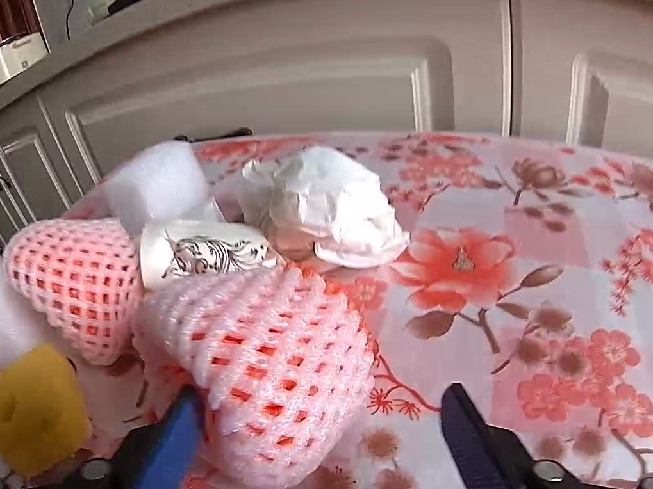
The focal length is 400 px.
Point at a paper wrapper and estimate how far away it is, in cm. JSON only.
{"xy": [320, 208], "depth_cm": 17.8}
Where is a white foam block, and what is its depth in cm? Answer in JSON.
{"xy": [164, 182], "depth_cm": 27.0}
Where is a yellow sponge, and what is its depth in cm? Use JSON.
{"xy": [39, 416], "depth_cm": 14.8}
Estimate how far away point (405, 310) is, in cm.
20.1
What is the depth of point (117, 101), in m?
0.49
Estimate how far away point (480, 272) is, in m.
0.21
